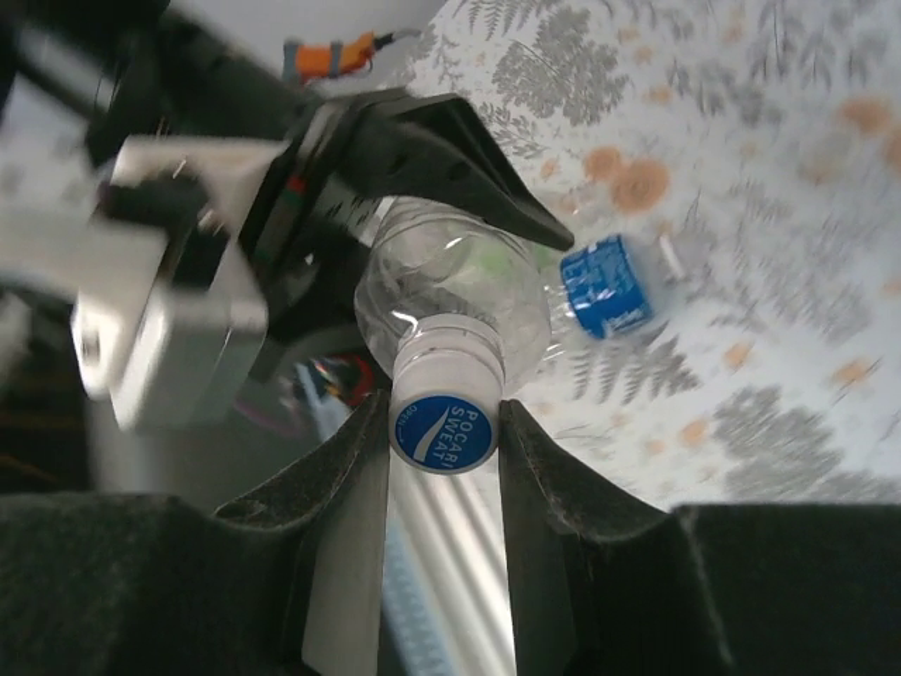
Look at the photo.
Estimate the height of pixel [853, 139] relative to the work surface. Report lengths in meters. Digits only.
0.000
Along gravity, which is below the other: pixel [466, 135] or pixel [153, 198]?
pixel [466, 135]
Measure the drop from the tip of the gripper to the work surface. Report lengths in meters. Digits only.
0.273
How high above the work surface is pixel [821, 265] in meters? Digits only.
0.000
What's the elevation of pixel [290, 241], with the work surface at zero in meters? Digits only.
0.299
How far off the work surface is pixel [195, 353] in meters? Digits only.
0.330
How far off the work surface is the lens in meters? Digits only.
0.392
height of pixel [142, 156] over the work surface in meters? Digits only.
0.347
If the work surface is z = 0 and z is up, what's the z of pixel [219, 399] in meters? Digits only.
0.316
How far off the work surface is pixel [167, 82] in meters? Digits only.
0.328
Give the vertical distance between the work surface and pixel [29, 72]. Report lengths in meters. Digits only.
0.354
